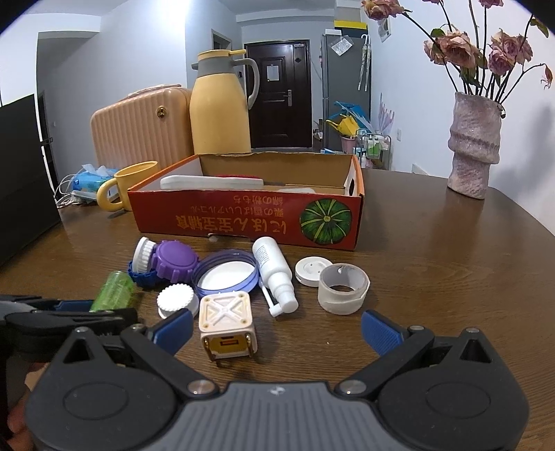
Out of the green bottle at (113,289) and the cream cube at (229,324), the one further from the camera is the green bottle.
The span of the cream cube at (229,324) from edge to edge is 3.8 cm.
